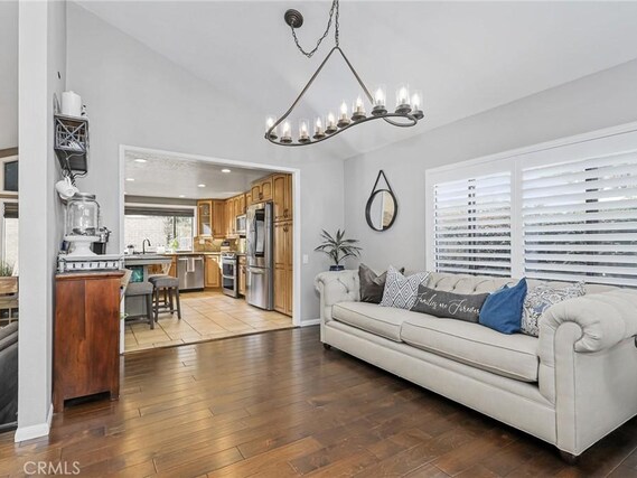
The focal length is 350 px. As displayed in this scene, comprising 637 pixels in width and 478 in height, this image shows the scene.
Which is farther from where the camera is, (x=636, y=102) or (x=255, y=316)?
(x=255, y=316)

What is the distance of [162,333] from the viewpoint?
4.45 m

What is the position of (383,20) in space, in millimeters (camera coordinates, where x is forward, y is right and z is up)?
(2920, 537, 1820)

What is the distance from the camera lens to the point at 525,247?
3147 millimetres

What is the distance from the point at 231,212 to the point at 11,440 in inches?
282

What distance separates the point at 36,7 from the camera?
1.99 m

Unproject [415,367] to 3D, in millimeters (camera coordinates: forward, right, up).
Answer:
(2735, 753, -1003)

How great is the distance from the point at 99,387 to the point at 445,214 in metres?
3.57

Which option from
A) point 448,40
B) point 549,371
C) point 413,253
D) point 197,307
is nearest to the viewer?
point 549,371

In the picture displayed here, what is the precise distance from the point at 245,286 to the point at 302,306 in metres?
2.21

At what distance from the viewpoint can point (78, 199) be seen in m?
2.62

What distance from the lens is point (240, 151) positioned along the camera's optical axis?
4.46 metres

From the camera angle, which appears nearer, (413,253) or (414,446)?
(414,446)

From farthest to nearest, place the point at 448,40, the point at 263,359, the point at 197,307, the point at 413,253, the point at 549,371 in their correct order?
the point at 197,307 → the point at 413,253 → the point at 263,359 → the point at 448,40 → the point at 549,371

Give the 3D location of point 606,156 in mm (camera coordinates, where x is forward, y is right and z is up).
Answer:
(2656, 2120, 612)

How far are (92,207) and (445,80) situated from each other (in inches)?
130

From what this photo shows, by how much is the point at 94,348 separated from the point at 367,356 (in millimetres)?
2223

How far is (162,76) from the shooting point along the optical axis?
391 centimetres

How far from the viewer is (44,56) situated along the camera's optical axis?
6.60 feet

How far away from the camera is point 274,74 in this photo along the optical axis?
13.0 ft

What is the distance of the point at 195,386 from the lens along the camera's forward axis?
279 cm

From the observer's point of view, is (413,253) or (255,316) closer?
(413,253)

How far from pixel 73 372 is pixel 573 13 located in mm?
4237
